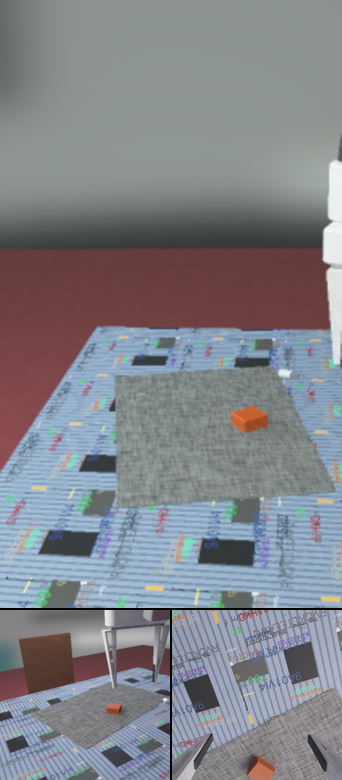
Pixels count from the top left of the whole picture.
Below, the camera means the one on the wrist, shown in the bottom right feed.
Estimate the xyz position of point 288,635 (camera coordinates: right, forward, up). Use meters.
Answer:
(0.050, 0.260, 0.093)

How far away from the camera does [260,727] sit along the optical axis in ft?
0.97

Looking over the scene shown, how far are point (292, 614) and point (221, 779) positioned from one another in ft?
1.06

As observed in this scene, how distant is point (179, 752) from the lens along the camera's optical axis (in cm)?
31.5

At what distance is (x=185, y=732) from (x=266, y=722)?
14.9 cm

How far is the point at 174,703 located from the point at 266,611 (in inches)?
8.57

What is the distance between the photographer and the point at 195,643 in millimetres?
266

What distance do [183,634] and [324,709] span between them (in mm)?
264

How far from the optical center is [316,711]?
0.943ft

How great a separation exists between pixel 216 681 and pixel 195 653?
0.186ft

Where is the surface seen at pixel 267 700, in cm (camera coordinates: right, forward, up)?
(1.8, 28.6, -0.9)

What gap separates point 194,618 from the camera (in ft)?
0.84

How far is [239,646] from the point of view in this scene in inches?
10.47

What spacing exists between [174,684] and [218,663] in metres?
0.09

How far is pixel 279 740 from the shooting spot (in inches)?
11.92

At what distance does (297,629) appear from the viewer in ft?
0.84

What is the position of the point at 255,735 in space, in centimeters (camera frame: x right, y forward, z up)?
(-0.3, 30.2, -7.4)

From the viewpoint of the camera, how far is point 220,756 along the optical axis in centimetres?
31.4
